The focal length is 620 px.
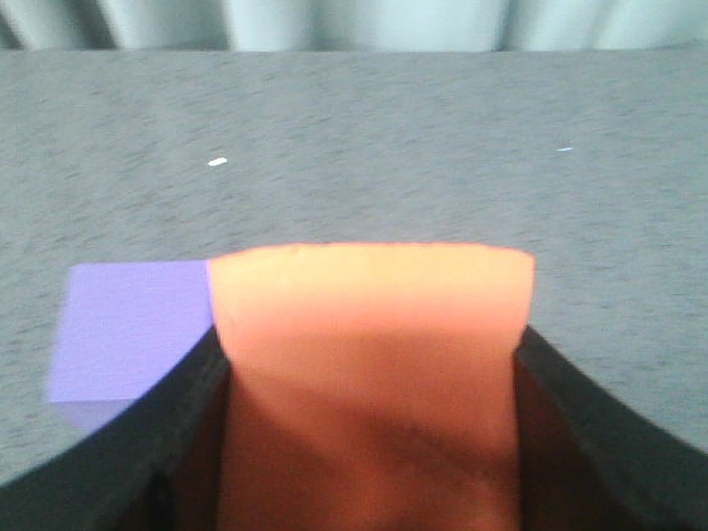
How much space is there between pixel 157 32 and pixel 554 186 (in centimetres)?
29.4

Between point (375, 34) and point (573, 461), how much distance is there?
406mm

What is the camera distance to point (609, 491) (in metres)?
0.071

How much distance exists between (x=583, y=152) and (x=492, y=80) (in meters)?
0.081

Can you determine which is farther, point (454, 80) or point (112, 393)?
point (454, 80)

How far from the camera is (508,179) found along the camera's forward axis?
1.223 feet

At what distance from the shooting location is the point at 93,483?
0.230 ft

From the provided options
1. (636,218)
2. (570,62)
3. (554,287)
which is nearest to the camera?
(554,287)

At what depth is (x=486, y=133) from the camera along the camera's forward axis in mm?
392

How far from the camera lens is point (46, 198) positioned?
36.0 cm

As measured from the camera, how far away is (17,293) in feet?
1.081

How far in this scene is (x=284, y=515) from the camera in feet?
0.329

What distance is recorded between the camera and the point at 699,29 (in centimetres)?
44.5

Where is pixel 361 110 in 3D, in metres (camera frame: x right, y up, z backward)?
(0.005, 0.101, -0.399)

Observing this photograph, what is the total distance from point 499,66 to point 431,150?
3.69 inches

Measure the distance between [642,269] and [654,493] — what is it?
0.997 feet

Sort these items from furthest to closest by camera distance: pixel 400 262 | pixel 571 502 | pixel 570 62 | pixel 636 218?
1. pixel 570 62
2. pixel 636 218
3. pixel 400 262
4. pixel 571 502

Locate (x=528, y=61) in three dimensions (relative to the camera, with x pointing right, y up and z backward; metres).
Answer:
(0.123, 0.143, -0.426)

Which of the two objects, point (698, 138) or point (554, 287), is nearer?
point (554, 287)

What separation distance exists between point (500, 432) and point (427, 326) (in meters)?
0.020

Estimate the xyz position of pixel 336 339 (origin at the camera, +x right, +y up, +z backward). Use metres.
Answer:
(-0.003, -0.012, -0.102)

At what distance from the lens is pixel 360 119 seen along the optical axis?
395mm
